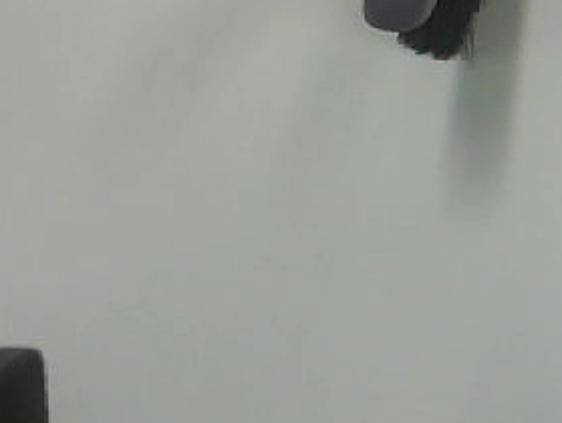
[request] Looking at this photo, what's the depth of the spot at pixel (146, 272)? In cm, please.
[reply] about 46.6 cm
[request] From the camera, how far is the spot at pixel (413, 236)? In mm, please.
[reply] about 469 mm
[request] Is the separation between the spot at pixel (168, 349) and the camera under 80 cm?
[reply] yep
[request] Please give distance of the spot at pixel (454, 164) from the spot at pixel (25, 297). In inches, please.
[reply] about 8.2 in
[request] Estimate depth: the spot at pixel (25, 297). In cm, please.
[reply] about 46.0 cm
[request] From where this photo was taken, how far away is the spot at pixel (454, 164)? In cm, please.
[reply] about 49.8 cm
